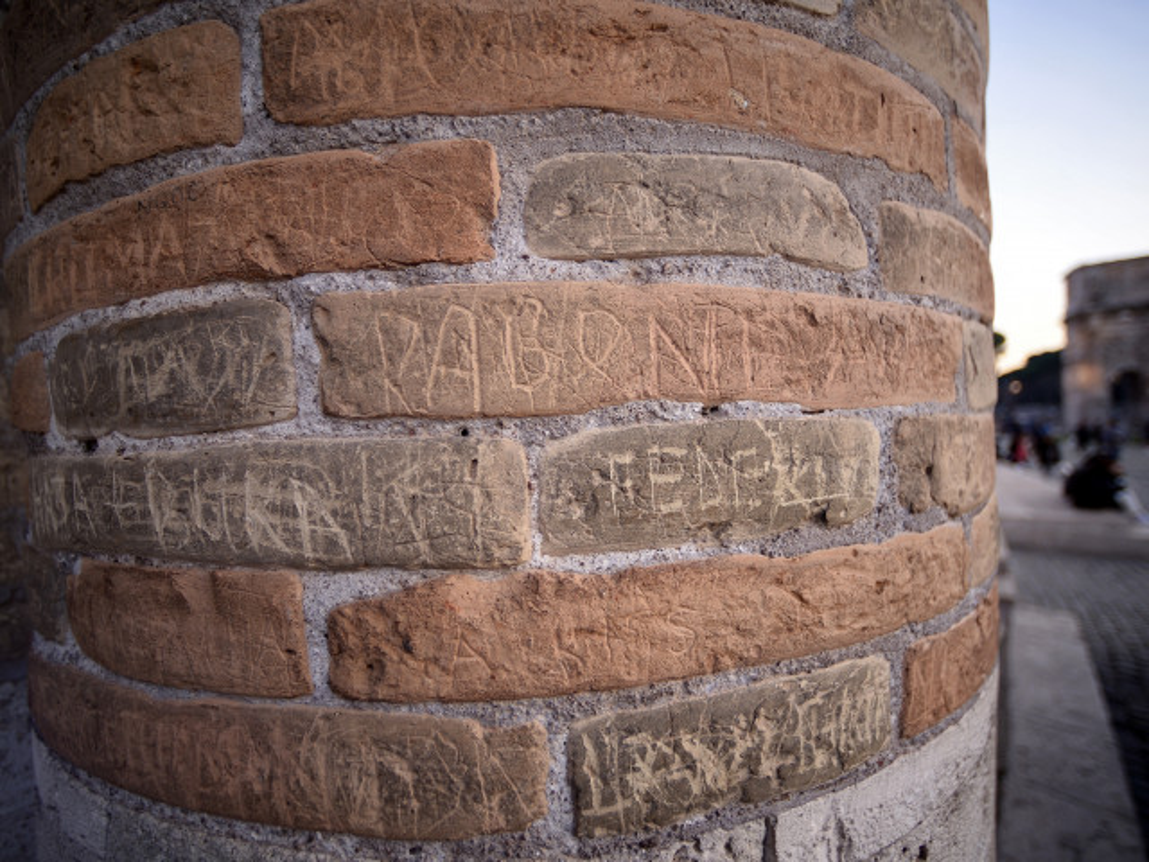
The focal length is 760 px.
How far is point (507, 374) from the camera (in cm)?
29.4
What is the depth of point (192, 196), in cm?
31.1
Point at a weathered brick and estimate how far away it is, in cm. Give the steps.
Position in the image: (622, 347)
Endpoints: (320, 342), (956, 347)
Size in pixels = √((956 - 320)² + (347 - 342)²) = 636 px
True size ≈ 25.0 cm
Distance from the camera = focal length × true size / size in pixels = 760 × 25.0 / 636 = 29.9 cm
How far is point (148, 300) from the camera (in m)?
0.324
